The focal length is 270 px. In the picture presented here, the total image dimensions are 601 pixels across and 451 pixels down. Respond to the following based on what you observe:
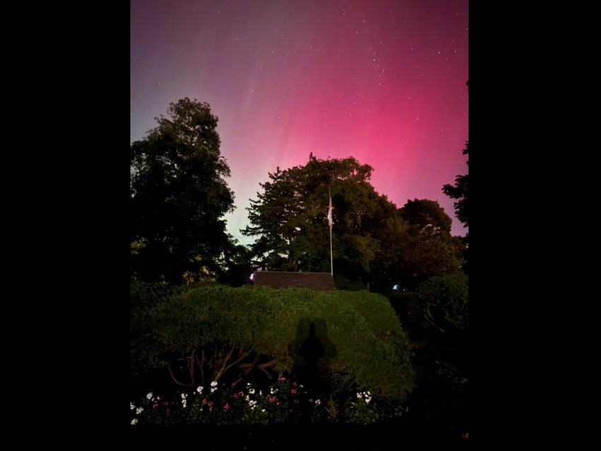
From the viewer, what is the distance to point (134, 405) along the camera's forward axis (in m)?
5.13

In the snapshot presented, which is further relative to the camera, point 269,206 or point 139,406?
point 269,206

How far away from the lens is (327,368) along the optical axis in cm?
555

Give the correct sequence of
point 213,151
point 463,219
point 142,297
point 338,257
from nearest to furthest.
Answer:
1. point 142,297
2. point 463,219
3. point 213,151
4. point 338,257

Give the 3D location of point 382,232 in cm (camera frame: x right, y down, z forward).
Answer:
(690, 56, 2306)

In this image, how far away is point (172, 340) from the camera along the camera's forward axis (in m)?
5.12

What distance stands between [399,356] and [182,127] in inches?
651

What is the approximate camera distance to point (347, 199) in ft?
67.7

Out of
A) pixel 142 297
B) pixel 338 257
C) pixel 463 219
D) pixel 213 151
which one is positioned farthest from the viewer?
pixel 338 257

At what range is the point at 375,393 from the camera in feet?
17.2

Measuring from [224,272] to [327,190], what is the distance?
959cm

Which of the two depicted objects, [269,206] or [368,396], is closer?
[368,396]

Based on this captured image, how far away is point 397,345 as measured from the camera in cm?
562

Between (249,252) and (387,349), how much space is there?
1937cm

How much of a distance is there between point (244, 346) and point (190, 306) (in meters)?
1.40

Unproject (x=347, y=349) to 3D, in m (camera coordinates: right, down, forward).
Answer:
(0.89, 2.36, 5.26)

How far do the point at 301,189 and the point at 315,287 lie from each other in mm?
11010

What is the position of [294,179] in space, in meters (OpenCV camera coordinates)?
(-0.53, -3.80, 22.62)

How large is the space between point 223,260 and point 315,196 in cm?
824

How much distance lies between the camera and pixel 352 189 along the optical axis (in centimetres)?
2092

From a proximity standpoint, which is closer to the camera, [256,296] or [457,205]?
[256,296]

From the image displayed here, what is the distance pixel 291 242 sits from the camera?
70.3 feet

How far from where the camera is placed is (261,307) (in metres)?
5.36
